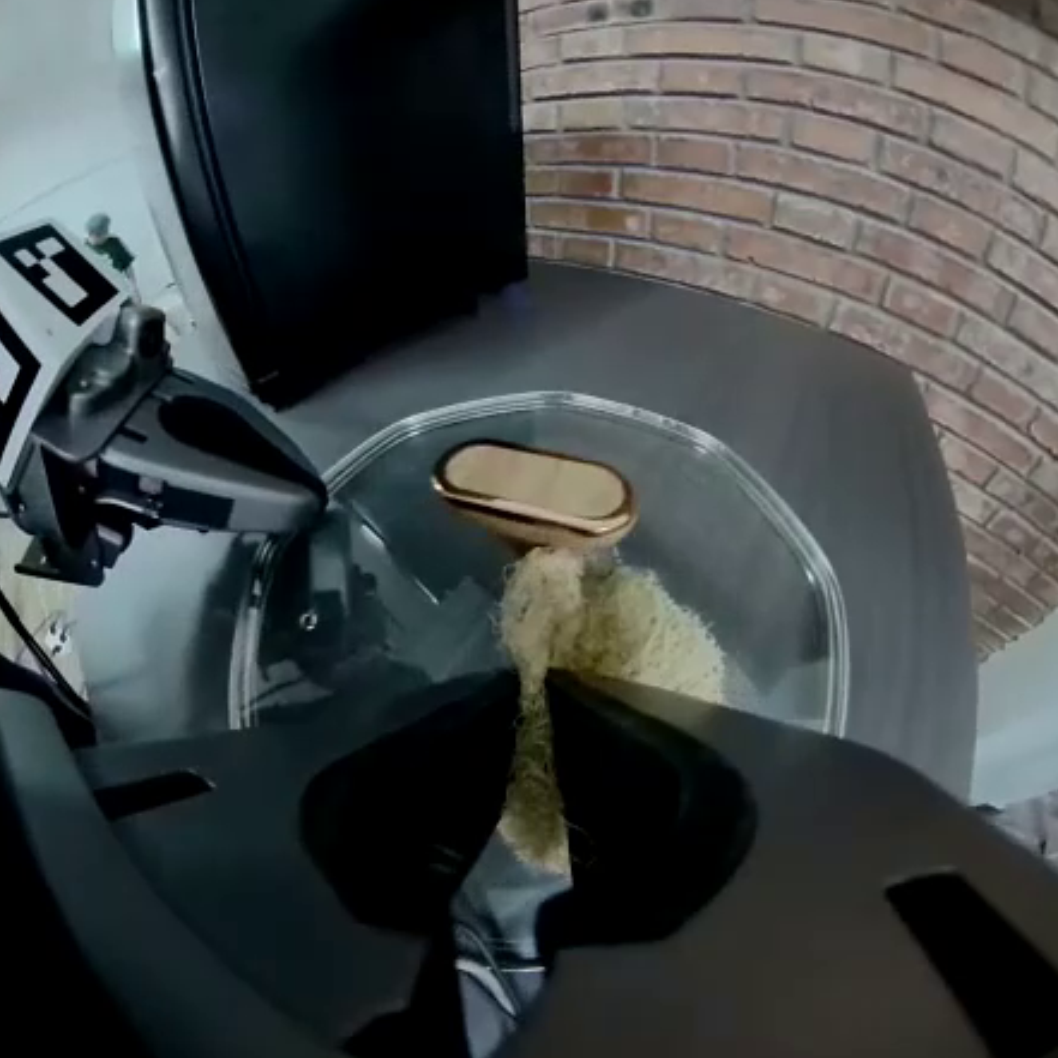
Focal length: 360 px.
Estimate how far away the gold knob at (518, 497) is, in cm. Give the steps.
Physical size: about 7.1 cm
Opposite edges: (432, 480), (634, 522)
Size in pixels = sqrt((634 - 432)^2 + (522 - 480)^2) = 206 px
Distance from the camera = focal length * physical size / size in pixels = 360 * 7.1 / 206 = 12.4 cm
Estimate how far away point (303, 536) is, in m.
0.192
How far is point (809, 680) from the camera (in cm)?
13.1
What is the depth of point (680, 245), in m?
0.492
